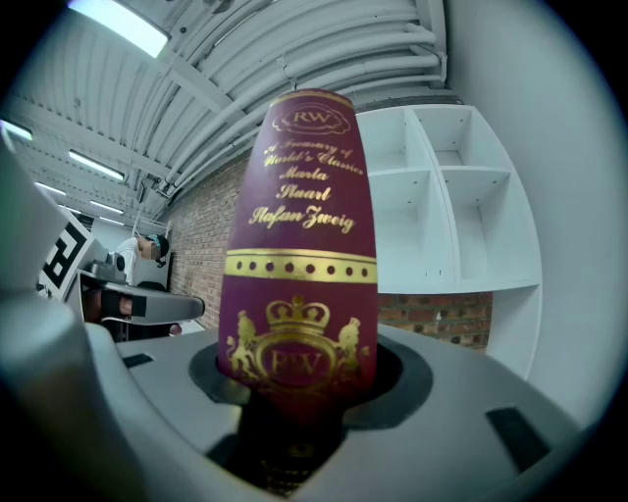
please estimate depth for pixel [192, 168]
Use centimetres. Use a full sentence.
The range from the camera to pixel [192, 168] is 146.4 centimetres.
What's the additional depth of pixel [420, 279] compared with pixel [425, 196]? Use centimetres. Use a full sentence.
Depth-wise, pixel [420, 279] exceeds pixel [425, 196] by 8.6 centimetres.
Depth reading at pixel [242, 167]? Use centimetres. Use a full sentence.
Measured from the camera, pixel [242, 167] is 126.5 centimetres away.
Pixel [427, 196] is it farther from camera than pixel [392, 298]? Write 1 for yes and 0 for no.
0
How much distance separates the camera from pixel [190, 220]? Use centimetres. Use a full sentence.
Pixel [190, 220] lies at roughly 161.5 centimetres from the camera.
